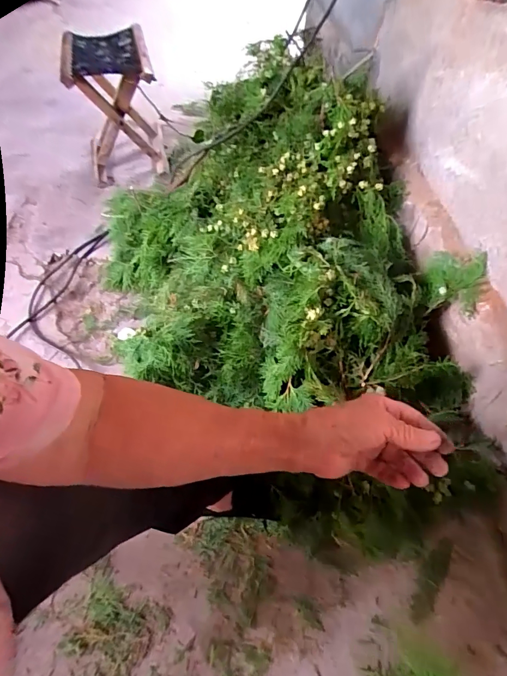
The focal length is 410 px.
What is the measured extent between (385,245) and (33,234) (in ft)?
3.115

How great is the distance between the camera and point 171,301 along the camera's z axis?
1.038m

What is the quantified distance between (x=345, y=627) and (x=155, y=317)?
0.742 meters

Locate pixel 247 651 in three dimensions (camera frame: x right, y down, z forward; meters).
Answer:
(-0.009, 0.498, 0.658)

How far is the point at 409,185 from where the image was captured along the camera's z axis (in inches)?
36.55

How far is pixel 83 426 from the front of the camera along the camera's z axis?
1.075ft

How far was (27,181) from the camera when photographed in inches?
57.83

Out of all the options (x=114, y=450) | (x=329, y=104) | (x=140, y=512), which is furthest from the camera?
(x=329, y=104)

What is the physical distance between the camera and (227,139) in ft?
2.936

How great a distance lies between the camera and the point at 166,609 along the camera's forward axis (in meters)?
0.688

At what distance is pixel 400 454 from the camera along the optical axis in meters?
0.392

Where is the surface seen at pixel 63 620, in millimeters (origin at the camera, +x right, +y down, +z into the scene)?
(-309, 459, 673)

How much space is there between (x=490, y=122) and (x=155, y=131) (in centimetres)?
109.6

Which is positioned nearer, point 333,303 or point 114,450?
point 114,450

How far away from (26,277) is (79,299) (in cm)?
16.4

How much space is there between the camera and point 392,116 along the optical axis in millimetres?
929

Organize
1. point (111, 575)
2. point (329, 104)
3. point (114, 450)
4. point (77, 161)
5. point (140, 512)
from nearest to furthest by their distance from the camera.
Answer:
point (114, 450)
point (140, 512)
point (111, 575)
point (329, 104)
point (77, 161)

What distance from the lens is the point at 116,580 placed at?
0.712 metres

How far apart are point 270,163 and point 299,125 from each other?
0.110 m

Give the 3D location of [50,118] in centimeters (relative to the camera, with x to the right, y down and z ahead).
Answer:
(-70.0, -75.6, 142.7)

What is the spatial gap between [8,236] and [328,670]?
126.8 centimetres

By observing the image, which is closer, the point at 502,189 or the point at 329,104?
the point at 502,189
